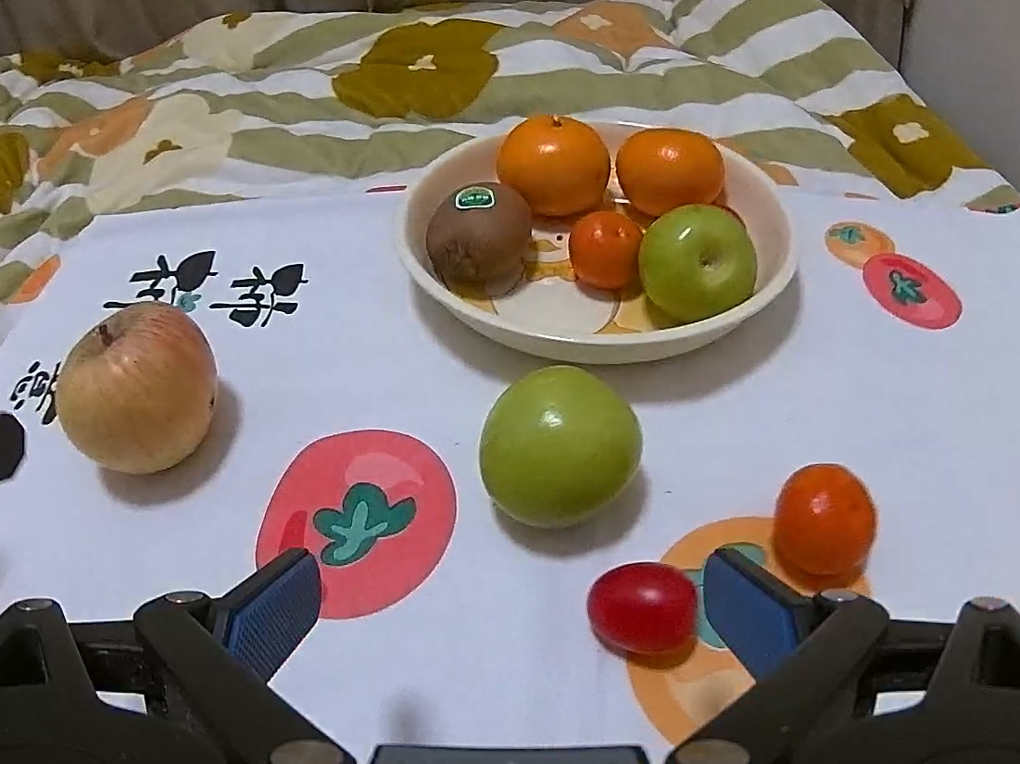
In this shot, the vertical image direction of the green apple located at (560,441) with respect to the small orange fruit located at (663,169) is down.
The horizontal direction the kiwi must move in the image to reach the small orange fruit located at (663,169) is right.
The translation of the kiwi located at (478,236) that puts it where the green apple located at (560,441) is, in camera coordinates, is 3.0 cm to the right, 8.6 cm down and 8.6 cm back.
In terms of distance from the viewer, the small orange fruit located at (663,169) is, compared with the green apple, farther.
